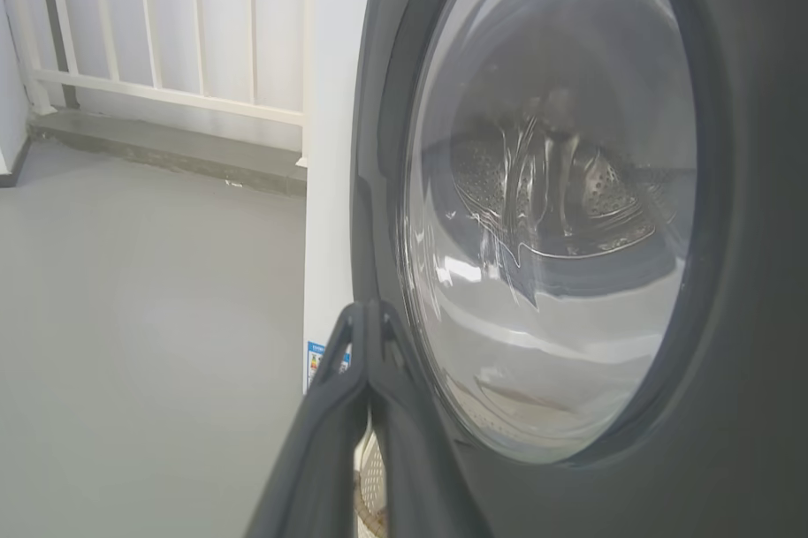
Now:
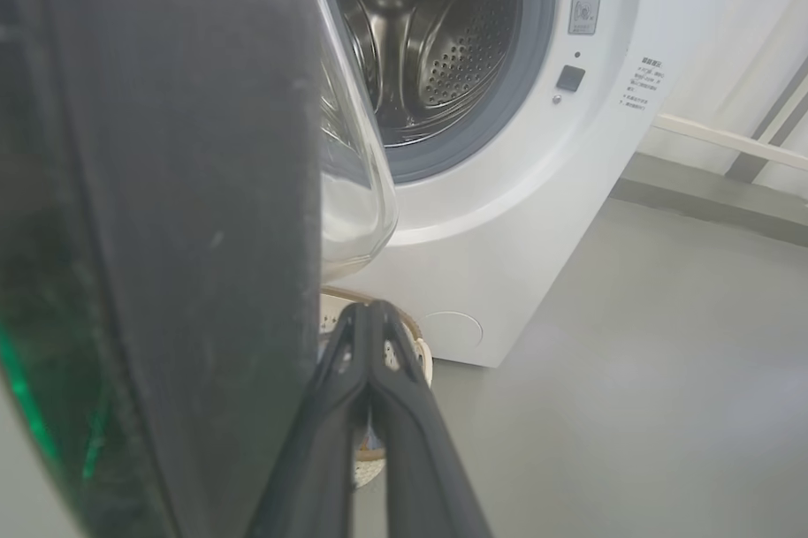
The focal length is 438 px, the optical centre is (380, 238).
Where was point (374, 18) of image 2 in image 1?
[547, 141]
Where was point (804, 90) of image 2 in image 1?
out of view
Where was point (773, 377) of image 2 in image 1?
out of view
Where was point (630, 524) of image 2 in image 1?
out of view
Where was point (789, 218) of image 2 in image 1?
out of view
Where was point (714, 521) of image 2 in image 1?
out of view
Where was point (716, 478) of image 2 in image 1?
out of view
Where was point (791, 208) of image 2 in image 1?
out of view
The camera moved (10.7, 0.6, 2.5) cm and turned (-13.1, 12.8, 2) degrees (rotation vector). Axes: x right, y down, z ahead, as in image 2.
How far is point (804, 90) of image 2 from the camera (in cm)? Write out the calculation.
Match in image 1: out of view, so can't triangulate
Depth ≈ 113.7 cm
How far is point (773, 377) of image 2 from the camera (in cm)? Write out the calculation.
Match in image 1: out of view, so can't triangulate
Depth ≈ 80.6 cm
